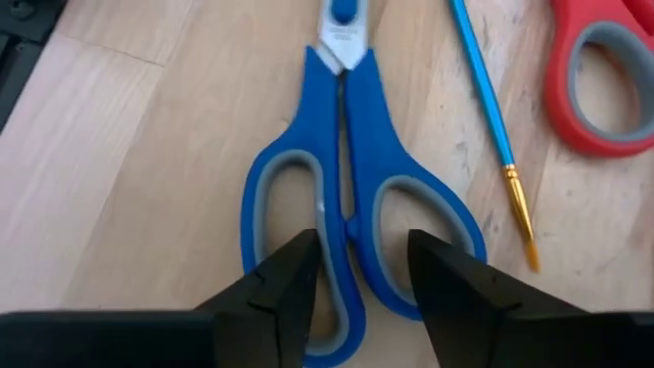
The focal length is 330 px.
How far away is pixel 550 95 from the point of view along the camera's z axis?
0.103m

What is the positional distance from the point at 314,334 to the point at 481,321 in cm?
4.7

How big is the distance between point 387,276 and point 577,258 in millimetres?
61

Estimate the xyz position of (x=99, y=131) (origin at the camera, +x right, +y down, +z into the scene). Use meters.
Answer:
(-0.066, -0.016, 0.095)

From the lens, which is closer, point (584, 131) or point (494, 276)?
point (494, 276)

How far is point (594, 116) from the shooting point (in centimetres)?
10.6

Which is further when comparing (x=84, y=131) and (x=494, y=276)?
(x=84, y=131)

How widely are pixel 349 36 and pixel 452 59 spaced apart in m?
0.033

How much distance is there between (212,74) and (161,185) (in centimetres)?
3.6

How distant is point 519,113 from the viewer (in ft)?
0.340

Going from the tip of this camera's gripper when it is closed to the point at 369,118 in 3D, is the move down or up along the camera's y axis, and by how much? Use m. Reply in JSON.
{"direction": "up", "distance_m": 0.038}

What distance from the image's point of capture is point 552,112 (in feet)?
0.338

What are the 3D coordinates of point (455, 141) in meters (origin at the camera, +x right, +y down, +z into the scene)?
(0.039, -0.014, 0.101)

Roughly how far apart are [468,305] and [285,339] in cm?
3.8

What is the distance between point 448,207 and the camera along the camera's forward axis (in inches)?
3.72

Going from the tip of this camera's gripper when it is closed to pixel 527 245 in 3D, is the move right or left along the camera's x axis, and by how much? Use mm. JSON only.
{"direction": "right", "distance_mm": 50}

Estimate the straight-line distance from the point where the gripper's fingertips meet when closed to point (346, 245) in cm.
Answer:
1.9

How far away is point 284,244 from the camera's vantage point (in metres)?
0.095

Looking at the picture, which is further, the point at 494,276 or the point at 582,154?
the point at 582,154

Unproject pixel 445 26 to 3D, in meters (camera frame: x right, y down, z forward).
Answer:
(0.037, -0.051, 0.105)

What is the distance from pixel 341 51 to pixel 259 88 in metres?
0.027

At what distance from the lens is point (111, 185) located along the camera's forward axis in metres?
0.094

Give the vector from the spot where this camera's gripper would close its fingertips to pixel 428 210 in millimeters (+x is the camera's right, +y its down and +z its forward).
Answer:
(20, -11, -9)

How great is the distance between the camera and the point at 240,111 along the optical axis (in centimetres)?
9.8

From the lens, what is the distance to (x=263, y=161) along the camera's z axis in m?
0.094
